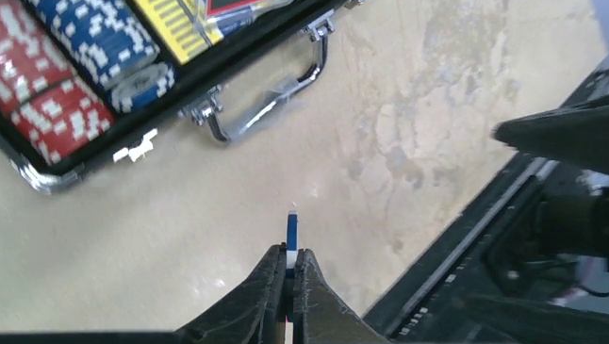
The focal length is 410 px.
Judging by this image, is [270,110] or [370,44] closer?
[270,110]

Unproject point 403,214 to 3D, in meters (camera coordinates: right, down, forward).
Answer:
(0.089, 0.038, 0.358)

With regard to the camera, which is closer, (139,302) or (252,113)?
(139,302)

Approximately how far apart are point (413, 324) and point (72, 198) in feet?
0.942

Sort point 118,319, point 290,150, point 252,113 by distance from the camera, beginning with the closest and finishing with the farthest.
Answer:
point 118,319, point 252,113, point 290,150

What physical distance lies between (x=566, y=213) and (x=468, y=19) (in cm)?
22.0

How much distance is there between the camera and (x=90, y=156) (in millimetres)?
212

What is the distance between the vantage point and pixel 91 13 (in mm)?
205

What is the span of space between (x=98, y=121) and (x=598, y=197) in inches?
16.61

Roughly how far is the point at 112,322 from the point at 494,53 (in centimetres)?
42.7

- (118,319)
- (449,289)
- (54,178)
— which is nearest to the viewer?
(54,178)

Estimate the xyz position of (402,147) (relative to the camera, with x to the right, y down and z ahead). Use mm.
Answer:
(87, -22, 360)

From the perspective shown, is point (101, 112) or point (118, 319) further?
point (118, 319)

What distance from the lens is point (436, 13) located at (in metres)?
0.390

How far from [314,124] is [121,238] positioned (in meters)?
0.159

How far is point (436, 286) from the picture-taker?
14.67 inches

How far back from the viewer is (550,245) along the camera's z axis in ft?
1.367

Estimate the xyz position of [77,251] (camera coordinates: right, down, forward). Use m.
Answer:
(-0.133, 0.047, 0.237)

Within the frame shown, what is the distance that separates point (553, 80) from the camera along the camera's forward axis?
1.572ft

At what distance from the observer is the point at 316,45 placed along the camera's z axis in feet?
0.973

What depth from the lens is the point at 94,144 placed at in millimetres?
209

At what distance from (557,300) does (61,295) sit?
491 mm

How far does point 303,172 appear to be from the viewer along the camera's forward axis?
1.023 feet
